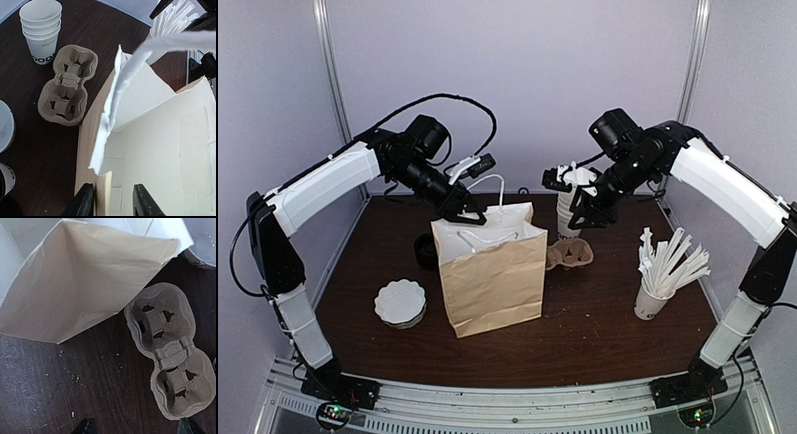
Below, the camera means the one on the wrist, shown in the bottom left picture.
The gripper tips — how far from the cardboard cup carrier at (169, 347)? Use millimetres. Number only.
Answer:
235
